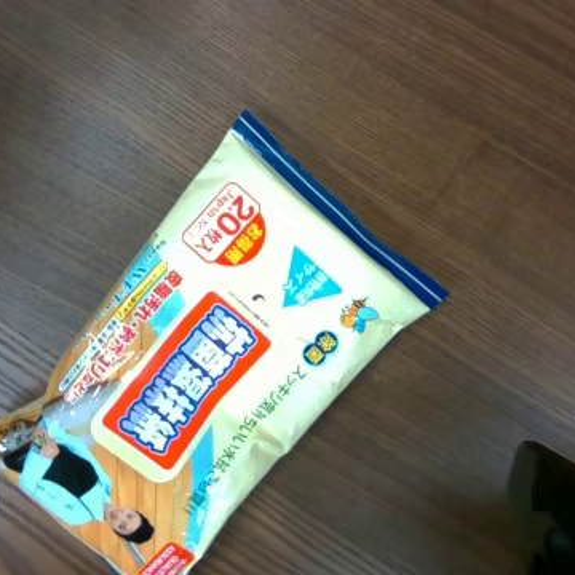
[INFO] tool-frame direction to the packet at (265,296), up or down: Down.
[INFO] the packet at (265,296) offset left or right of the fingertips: Right by 1.0 centimeters.
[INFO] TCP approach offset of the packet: 15.8 centimeters.
